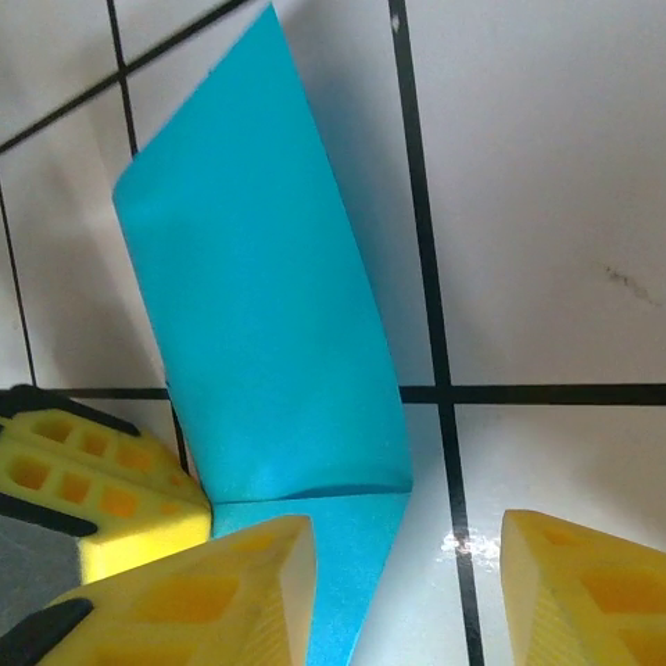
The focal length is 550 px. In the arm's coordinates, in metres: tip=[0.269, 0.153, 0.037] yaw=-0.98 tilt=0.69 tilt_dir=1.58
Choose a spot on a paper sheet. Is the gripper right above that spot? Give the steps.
Paper sheet: at (269, 319)
Going straight down, the gripper lands at: (481, 487)
Offset right in the picture ≈ -0.055 m
Offset up in the picture ≈ 0.035 m
Picture right, in the arm's axes = (cos(yaw), sin(yaw)) = (cos(-0.98), sin(-0.98)) = (0.557, -0.830)
Picture up, in the arm's axes = (-sin(yaw), cos(yaw)) = (0.830, 0.557)
Move = offset right × picture right + offset up × picture up = -0.055 × (0.557, -0.830) + 0.035 × (0.830, 0.557) = (-0.002, 0.065) m
New position = tip + move = (0.269, 0.153) + (-0.002, 0.065) = (0.267, 0.218) m
Distance to move = √((-0.002)² + 0.065²) = 0.065 m
Lined up (within 0.02 m)? 0.065 ≥ 0.02, so no
